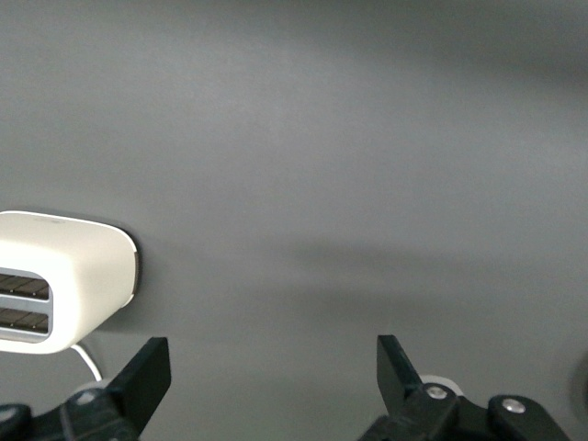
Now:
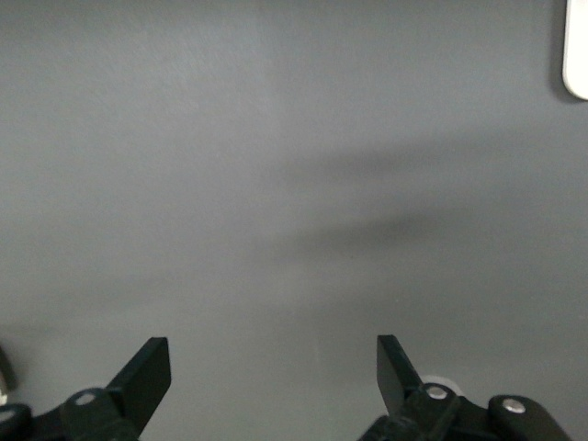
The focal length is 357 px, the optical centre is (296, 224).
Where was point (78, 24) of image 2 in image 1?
[313, 39]
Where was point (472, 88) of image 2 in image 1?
[561, 158]
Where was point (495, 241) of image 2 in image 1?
[549, 275]
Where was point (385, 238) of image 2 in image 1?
[470, 250]
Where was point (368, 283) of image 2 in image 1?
[447, 282]
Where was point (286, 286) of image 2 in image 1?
[385, 267]
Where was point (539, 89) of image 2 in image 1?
out of view
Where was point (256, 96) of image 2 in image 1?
[414, 120]
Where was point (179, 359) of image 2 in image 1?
[278, 306]
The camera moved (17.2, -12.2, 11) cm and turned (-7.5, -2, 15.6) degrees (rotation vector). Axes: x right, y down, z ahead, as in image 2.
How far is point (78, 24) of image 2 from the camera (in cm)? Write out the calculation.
Match in image 1: (313, 39)
Lens distortion: small
Without the rotation = (313, 39) rotated by (7.5, 2, -15.6) degrees = (266, -24)
Parallax in x = 266 - 78 = 188 px
Pixels from centre = 266 - 296 = -30 px
Depth = (focal length * move right - pixels from centre * move ahead) / parallax = (357 * 17.2 - (-30) * 11) / 188 = (6140.4 - (-330)) / 188 = 6470.4 / 188 = 34.4 cm
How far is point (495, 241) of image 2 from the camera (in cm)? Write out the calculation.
Match in image 1: (549, 275)
Lens distortion: small
Without the rotation = (549, 275) rotated by (7.5, 2, -15.6) degrees = (567, 156)
Parallax in y = 156 - 241 = -85 px
Pixels from centre = 156 - 224 = -68 px
Depth = (focal length * move down - pixels from centre * move ahead) / parallax = (357 * (-12.2) - (-68) * 11) / (-85) = (-4355.4 - (-748)) / (-85) = -3607.4 / (-85) = 42.4 cm
